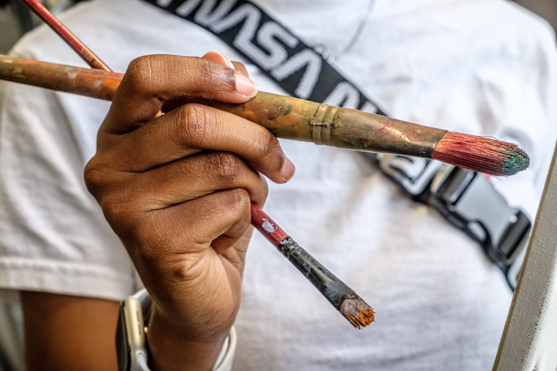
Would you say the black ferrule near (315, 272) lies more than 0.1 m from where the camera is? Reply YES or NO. YES
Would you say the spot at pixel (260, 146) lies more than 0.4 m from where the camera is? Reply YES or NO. NO
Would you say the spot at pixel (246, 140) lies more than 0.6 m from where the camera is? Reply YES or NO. NO
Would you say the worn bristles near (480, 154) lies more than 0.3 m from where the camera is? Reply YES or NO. NO
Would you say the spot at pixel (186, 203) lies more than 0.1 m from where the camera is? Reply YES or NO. YES
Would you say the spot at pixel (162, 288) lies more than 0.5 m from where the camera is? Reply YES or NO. NO
